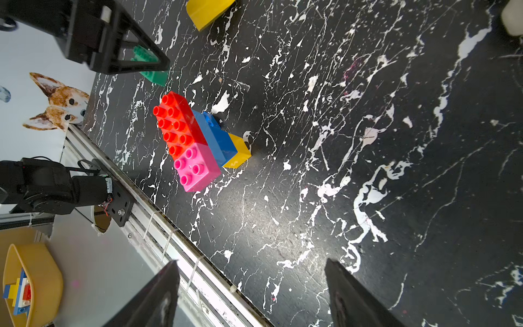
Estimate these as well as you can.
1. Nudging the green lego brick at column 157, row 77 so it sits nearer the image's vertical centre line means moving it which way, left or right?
right
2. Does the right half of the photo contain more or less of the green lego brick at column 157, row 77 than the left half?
less
